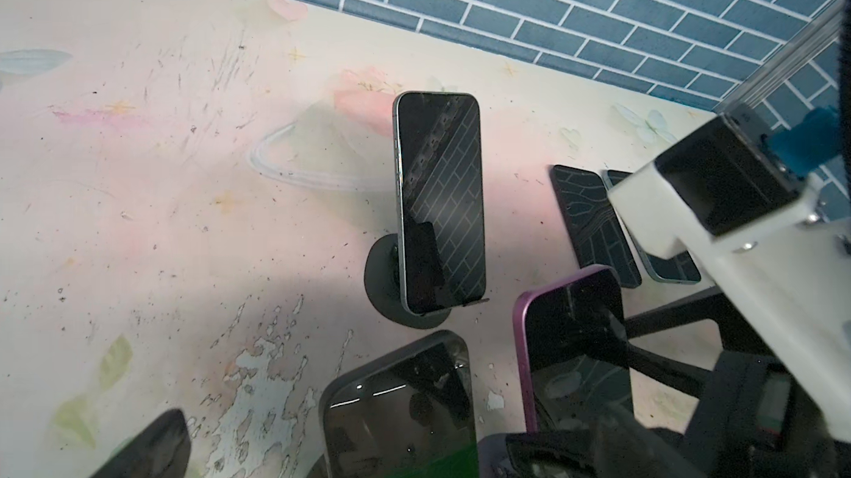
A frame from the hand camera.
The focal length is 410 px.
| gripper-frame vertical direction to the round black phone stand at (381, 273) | down |
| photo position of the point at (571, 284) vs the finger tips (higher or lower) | higher |
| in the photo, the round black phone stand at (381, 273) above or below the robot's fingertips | above |
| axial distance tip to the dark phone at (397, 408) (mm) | 54 |
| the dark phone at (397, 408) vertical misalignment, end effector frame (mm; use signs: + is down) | 66 |
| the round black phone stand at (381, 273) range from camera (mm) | 359 |
